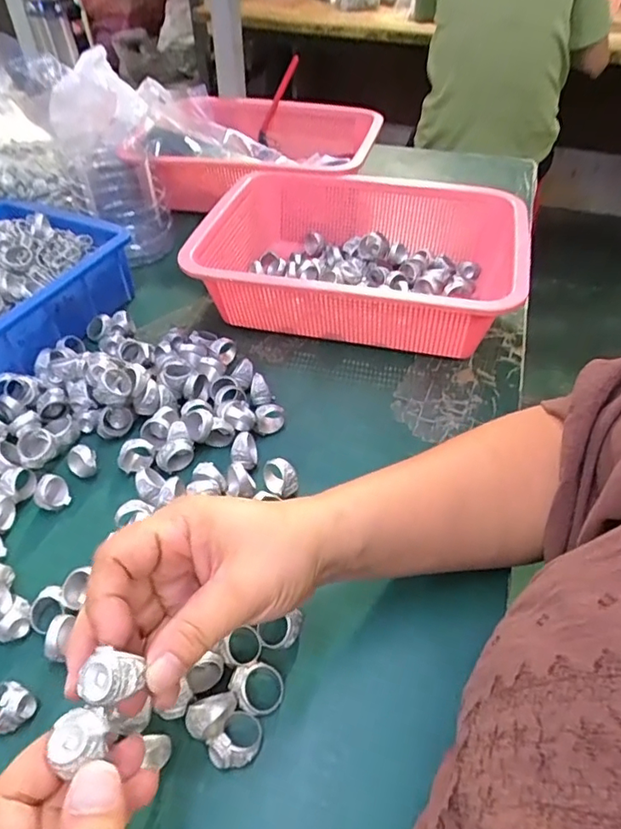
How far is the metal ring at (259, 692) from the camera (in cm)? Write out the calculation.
Edges: (228, 688), (284, 688)
Physical span ~ 3.1 cm
Span in the image = 284 - 228 = 56 px
Focal length ~ 540 px
Depth = focal length * physical span / span in the image = 540 * 3.1 / 56 = 29.9 cm
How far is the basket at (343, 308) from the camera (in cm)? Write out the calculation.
Edges: (182, 245), (530, 284)
Physical span ~ 35.6 cm
Span in the image = sqrt((530 - 182)**2 + (284 - 245)**2) = 350 px
Depth = focal length * physical span / span in the image = 540 * 35.6 / 350 = 54.9 cm
